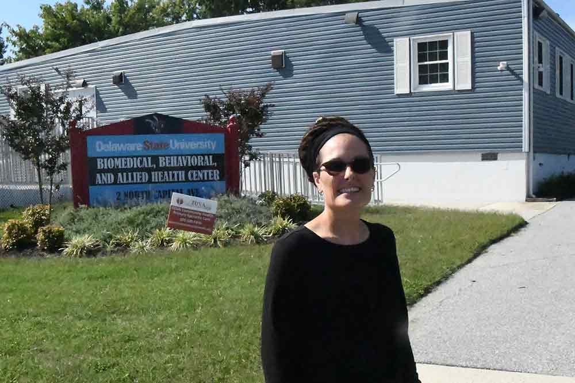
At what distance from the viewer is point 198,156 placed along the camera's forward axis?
11.7 m

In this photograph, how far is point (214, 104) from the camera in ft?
47.6

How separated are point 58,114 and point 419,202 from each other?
9.06 m

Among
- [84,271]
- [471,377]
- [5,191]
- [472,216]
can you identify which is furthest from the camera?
[5,191]

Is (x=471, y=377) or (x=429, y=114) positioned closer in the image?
(x=471, y=377)

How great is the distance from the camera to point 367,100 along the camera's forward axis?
59.3ft

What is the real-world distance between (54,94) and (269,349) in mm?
12646

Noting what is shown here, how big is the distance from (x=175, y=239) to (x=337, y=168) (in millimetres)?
7253

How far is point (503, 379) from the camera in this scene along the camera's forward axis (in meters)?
4.58

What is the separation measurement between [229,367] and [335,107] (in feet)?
47.7

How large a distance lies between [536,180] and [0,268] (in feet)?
43.7

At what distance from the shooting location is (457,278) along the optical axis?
7.54 metres

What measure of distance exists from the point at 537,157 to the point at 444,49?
12.0ft

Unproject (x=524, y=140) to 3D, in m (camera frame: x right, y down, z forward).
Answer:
(5.71, -1.24, 16.27)

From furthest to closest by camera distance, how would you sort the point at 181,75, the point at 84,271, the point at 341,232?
the point at 181,75 > the point at 84,271 > the point at 341,232

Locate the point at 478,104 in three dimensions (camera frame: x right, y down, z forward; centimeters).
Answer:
(475, -215, 1678)

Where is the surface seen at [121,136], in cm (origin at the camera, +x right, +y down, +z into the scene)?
(-275, -92, 1121)

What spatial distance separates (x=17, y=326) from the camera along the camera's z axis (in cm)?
550

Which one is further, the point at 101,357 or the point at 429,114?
the point at 429,114

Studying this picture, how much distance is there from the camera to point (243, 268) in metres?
7.70

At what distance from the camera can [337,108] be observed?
1856cm

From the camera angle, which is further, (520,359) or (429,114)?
(429,114)

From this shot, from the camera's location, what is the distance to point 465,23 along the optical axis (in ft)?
54.9
